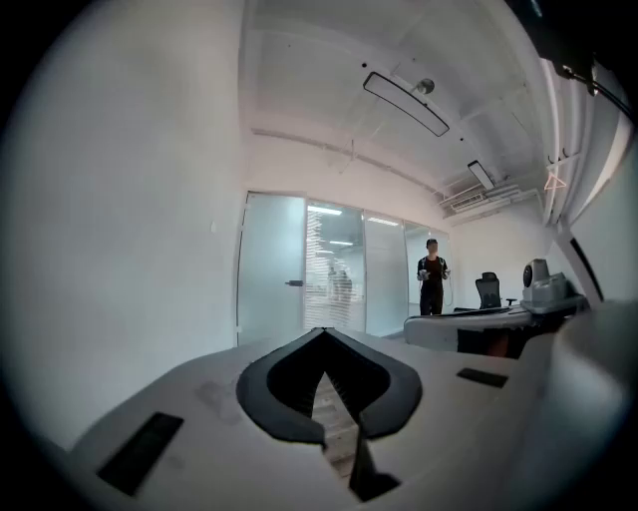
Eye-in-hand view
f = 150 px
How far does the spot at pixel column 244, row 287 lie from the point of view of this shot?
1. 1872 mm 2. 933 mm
1. 1872 mm
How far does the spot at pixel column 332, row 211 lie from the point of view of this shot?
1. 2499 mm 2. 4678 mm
1. 2499 mm
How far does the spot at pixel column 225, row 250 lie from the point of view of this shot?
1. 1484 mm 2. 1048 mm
1. 1484 mm
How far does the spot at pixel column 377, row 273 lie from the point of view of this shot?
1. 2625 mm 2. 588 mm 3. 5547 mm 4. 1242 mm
1. 2625 mm
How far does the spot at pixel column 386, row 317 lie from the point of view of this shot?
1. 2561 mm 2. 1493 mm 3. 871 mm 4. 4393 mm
1. 2561 mm
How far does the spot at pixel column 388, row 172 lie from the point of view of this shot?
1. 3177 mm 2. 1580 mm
1. 3177 mm
